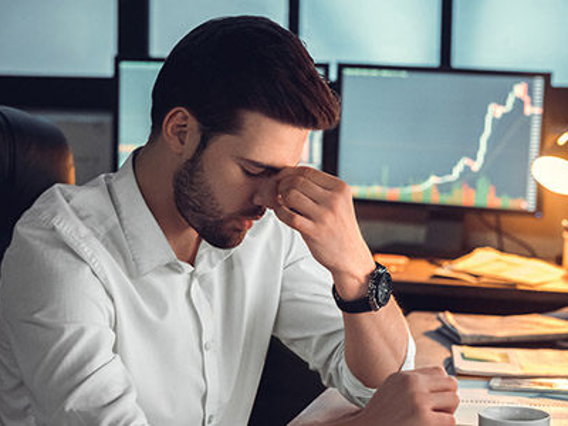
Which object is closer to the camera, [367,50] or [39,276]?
[39,276]

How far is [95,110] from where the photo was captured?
9.96 feet

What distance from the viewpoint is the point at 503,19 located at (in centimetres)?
270

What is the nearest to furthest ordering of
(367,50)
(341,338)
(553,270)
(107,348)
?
1. (107,348)
2. (341,338)
3. (553,270)
4. (367,50)

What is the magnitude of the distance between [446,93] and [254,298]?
1198mm

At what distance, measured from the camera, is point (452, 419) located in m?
1.11

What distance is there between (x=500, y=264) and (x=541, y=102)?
430 millimetres

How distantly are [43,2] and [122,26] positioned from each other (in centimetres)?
32

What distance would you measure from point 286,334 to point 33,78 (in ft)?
6.08

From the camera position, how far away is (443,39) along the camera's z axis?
9.05 ft

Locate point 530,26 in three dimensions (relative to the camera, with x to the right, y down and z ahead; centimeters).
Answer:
(70, -53, 267)

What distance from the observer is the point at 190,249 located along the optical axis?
141 centimetres

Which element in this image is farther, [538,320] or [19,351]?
[538,320]

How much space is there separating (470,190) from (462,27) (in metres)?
0.54

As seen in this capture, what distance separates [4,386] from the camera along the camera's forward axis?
1.31 metres

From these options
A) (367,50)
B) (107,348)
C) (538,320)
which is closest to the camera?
(107,348)

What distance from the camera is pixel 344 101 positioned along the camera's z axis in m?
2.60

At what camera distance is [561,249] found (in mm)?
2650

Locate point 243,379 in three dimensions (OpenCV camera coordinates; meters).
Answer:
(-0.06, 0.26, 1.50)

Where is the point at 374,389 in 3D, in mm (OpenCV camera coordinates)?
(128, 252, 1353)

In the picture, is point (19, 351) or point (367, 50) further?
point (367, 50)

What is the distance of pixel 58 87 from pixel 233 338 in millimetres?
1836

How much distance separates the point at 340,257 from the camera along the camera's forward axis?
1307mm
